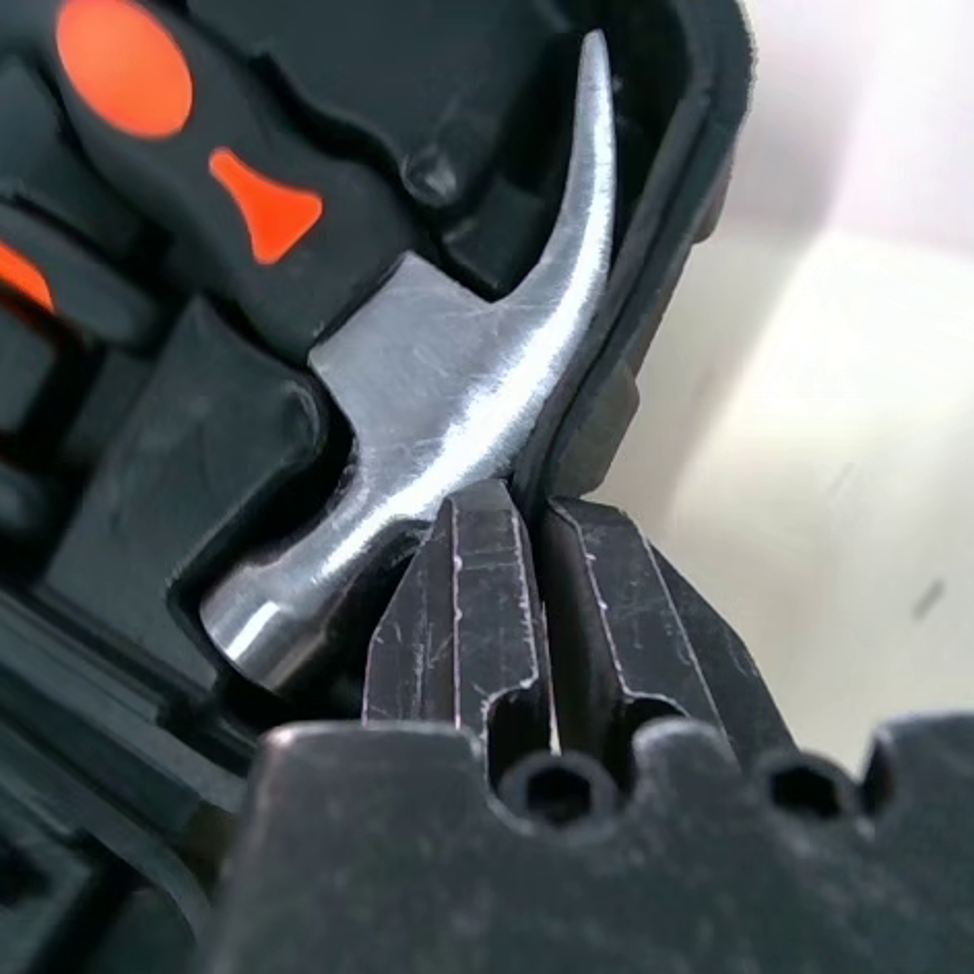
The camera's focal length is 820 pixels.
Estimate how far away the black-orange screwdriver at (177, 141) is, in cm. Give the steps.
Physical span ≈ 2.8 cm
Opposite edges: (127, 196), (243, 71)
Span in pixels = sqrt((243 - 127)^2 + (196 - 71)^2) = 171 px
Depth = focal length * physical span / span in pixels = 820 * 2.8 / 171 = 13.4 cm
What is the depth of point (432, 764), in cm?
5.2
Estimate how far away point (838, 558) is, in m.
0.112
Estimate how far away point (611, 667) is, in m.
0.068
